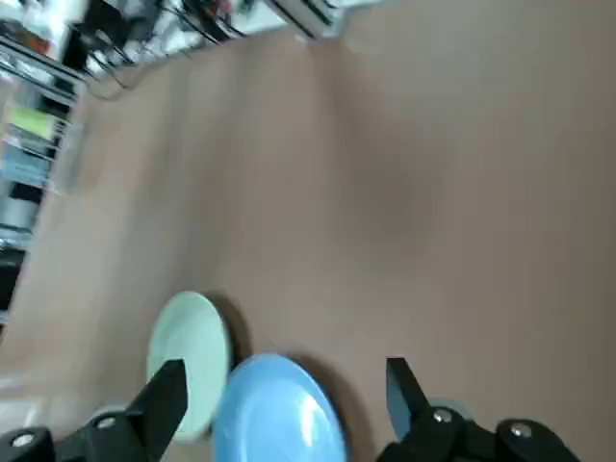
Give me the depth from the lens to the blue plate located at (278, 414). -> around 429 mm
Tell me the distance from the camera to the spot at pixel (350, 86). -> around 453 mm
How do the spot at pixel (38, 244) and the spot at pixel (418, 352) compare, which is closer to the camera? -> the spot at pixel (418, 352)
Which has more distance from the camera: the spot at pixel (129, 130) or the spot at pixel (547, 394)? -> the spot at pixel (129, 130)
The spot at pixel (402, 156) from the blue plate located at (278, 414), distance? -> around 322 mm
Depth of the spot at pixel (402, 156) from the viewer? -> around 389 mm
